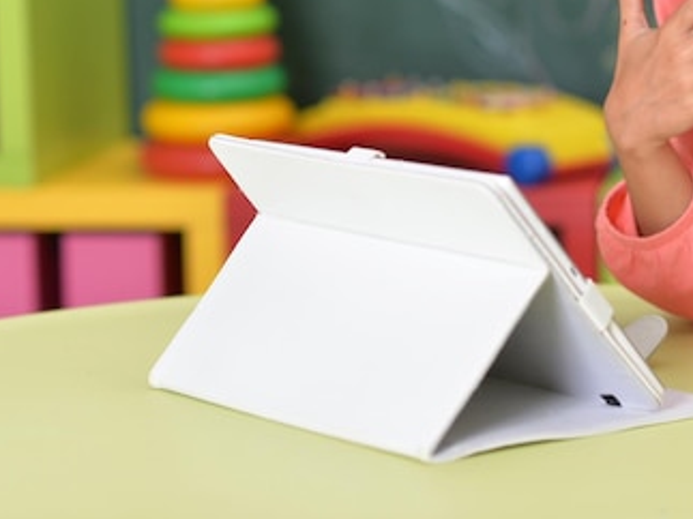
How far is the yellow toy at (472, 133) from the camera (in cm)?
248.4
